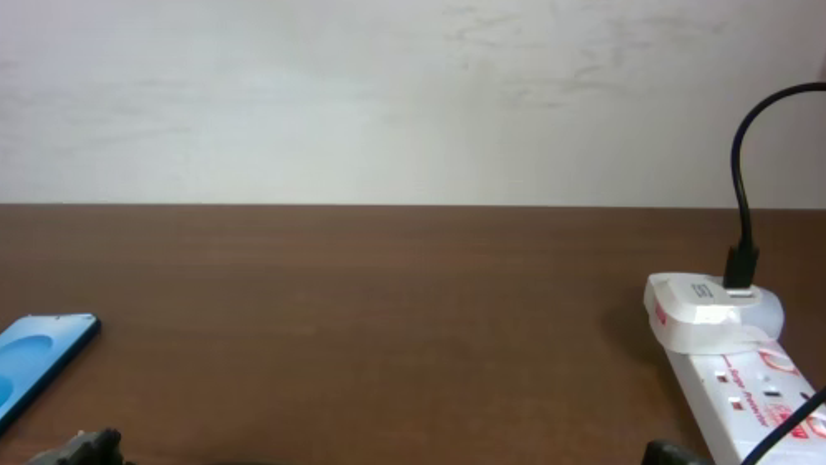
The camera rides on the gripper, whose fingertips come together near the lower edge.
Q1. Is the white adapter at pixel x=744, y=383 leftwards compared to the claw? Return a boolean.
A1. false

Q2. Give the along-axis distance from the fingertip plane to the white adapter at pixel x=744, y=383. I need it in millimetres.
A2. 182mm

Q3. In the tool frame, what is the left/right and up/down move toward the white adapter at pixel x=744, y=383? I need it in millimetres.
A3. right: 208mm / down: 120mm

